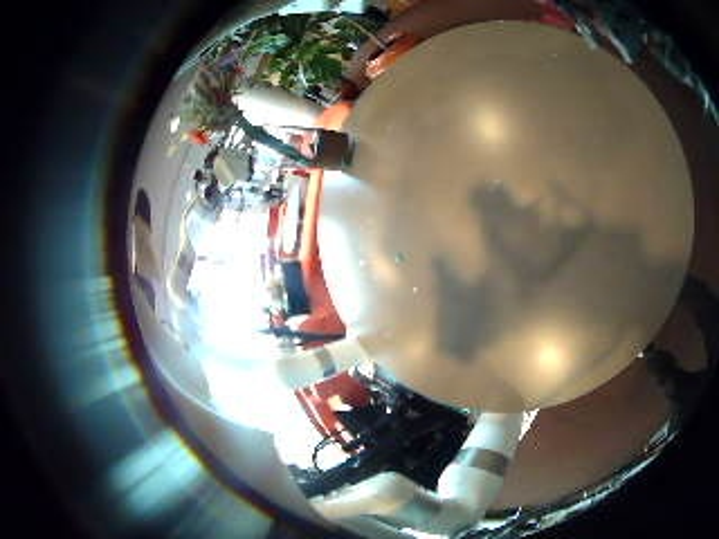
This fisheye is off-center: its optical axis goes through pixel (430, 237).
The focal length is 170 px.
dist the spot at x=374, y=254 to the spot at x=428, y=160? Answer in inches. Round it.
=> I get 8 inches.
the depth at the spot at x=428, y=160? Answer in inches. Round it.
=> It's about 11 inches away.
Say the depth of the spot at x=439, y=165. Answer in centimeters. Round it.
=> It's about 26 centimeters away.
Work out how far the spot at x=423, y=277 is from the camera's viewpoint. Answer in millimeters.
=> The depth is 265 millimeters.
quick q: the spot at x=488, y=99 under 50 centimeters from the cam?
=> Yes.
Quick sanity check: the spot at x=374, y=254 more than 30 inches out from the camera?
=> No.
